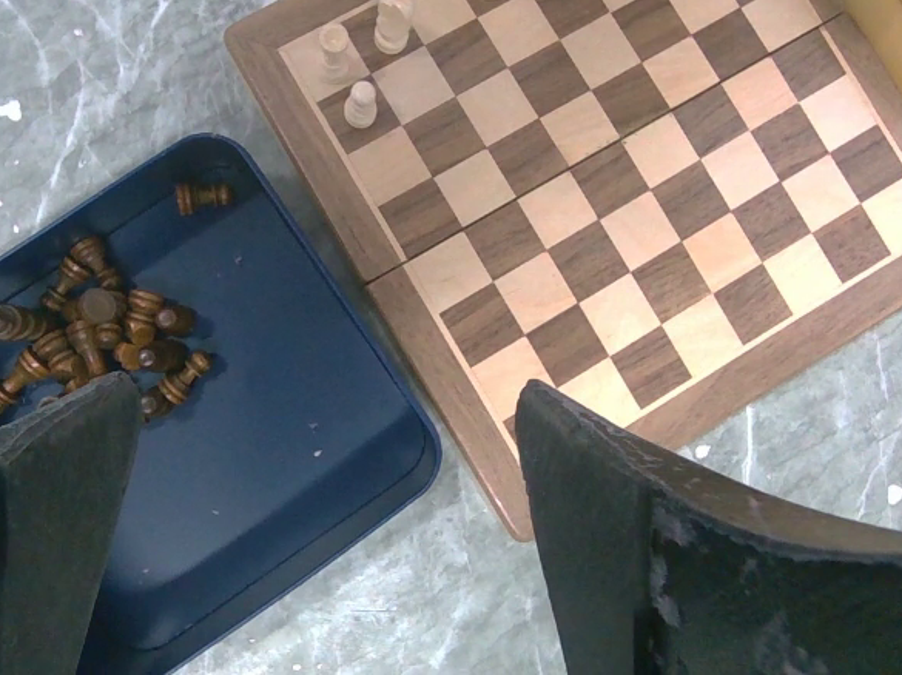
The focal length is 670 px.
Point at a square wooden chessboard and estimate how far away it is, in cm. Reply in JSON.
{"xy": [642, 198], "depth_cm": 32.8}
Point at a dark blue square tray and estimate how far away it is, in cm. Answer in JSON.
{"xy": [284, 463], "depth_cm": 33.3}
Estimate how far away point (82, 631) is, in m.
0.118
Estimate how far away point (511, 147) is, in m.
0.326
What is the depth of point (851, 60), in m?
0.338
